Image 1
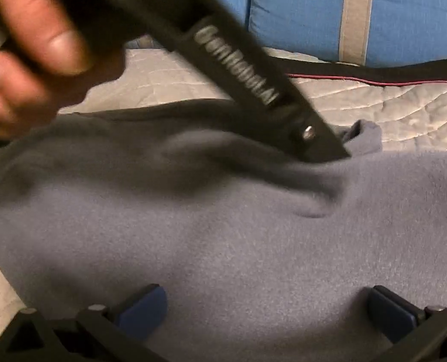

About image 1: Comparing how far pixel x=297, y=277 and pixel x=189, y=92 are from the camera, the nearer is pixel x=297, y=277.
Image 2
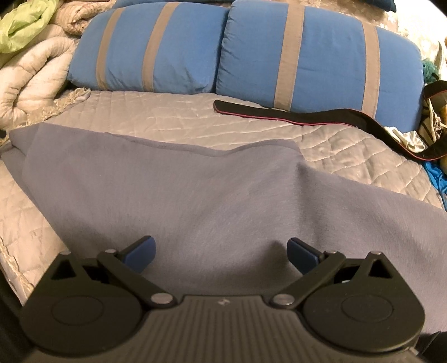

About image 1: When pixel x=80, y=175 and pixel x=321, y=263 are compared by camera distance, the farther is pixel x=80, y=175.
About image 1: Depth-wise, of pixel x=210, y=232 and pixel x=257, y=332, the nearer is pixel x=257, y=332.
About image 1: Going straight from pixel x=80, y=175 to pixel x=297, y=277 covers 15.9 cm.
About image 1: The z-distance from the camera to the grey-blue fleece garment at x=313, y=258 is 13.1 cm.
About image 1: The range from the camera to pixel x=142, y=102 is 35.6 cm.
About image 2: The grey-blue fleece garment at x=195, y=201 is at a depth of 18.4 cm.
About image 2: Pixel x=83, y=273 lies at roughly 6.0 cm from the camera.
